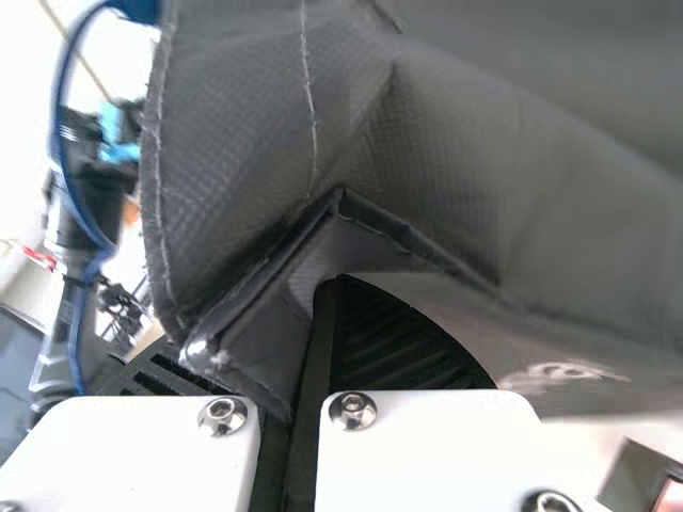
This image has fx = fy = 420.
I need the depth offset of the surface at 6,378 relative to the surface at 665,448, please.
~5.7 ft
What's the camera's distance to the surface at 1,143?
~7.9 ft
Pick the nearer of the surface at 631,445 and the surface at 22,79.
The surface at 631,445
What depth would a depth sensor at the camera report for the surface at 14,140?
~8.0 ft
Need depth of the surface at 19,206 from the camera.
~8.4 ft
